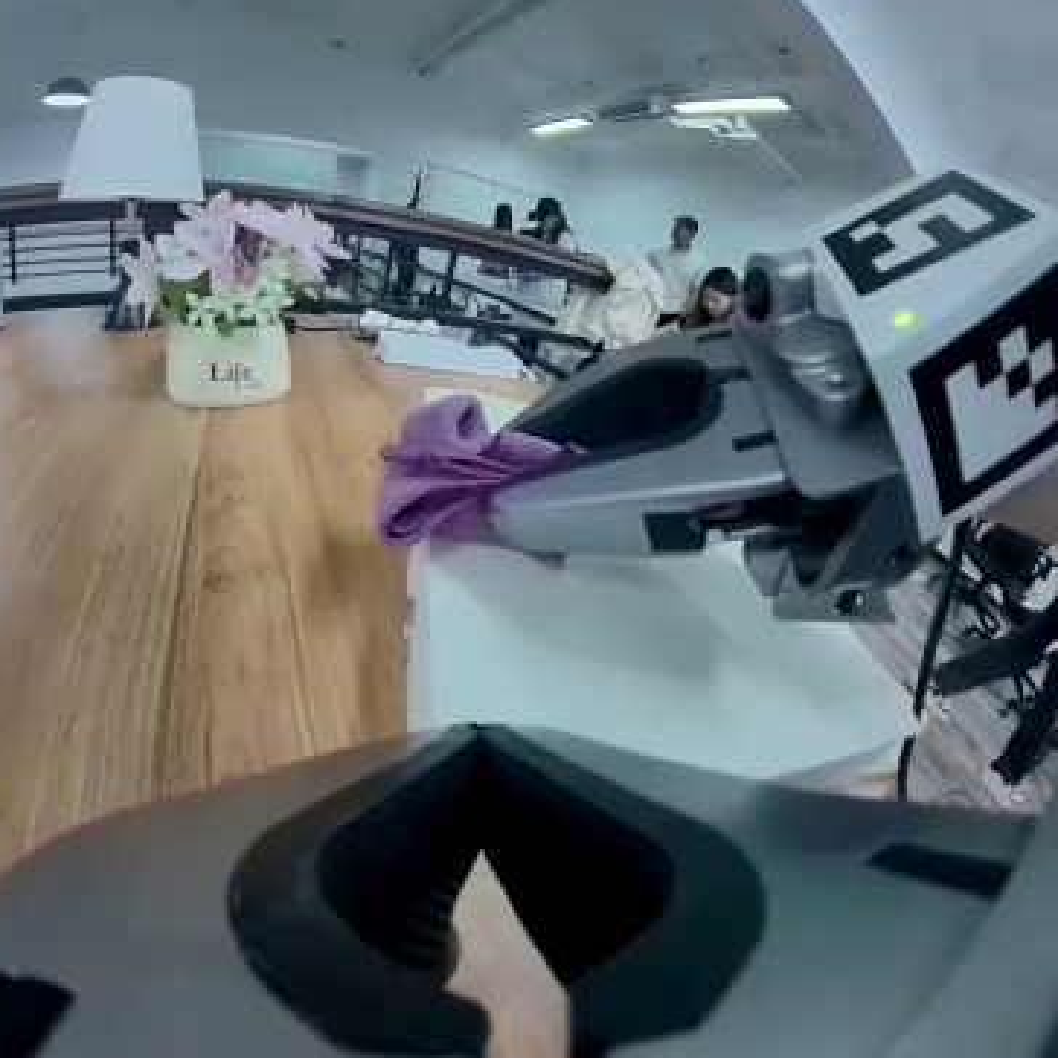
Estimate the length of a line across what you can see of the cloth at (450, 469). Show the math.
Actual span ≈ 7.1 cm
Edges: (382, 469), (562, 469)
Span in pixels = 562 - 382 = 180 px
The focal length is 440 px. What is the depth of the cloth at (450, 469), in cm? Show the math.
Distance from the camera = focal length · actual span / span in pixels = 440 · 7.1 / 180 = 17.4 cm
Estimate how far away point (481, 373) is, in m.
0.673
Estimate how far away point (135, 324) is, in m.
0.555
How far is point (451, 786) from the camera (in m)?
0.087
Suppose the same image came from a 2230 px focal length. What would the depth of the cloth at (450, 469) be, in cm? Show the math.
Distance from the camera = focal length · actual span / span in pixels = 2230 · 7.1 / 180 = 88.0 cm
